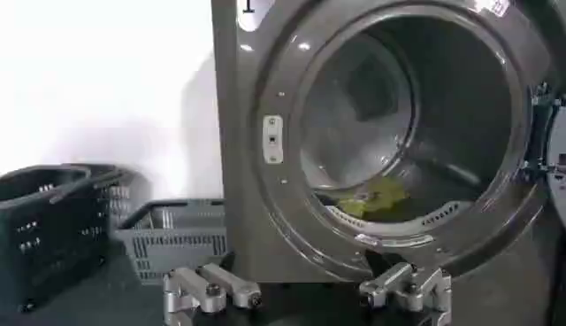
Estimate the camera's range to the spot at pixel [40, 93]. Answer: Maybe 9.9 cm.
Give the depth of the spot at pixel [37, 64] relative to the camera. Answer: The spot at pixel [37, 64] sits about 9.7 cm away.
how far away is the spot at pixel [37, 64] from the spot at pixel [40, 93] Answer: 1.0 cm or so.
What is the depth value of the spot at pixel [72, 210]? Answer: It's about 9.0 cm away.
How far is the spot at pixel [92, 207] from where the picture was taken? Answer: It's 9.7 cm away.
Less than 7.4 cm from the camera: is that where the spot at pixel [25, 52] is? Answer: No
